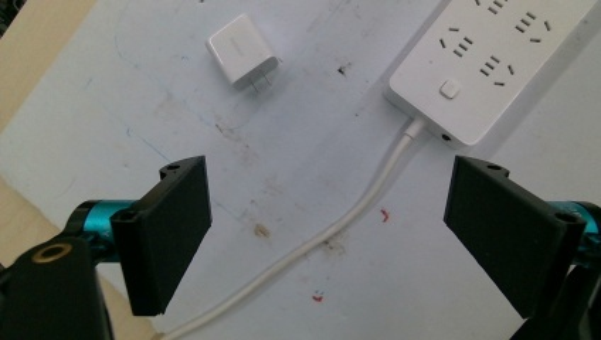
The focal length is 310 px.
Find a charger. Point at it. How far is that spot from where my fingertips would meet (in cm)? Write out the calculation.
Where the fingertips would meet: at (326, 190), depth ≈ 11.4 cm
Charger: at (241, 50), depth ≈ 26.4 cm
Forward = object depth − fingertip depth = 26.4 − 11.4 = 15.0 cm
Right of the fingertips ≈ -6.0 cm
Down from the fingertips ≈ -11.1 cm
Distance = √(forward² + right² + down²) = √(15.0² + (-6.0)² + (-11.1)²) = 19.6 cm
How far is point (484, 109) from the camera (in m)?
0.239
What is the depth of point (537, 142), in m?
0.260
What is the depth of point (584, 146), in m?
0.256
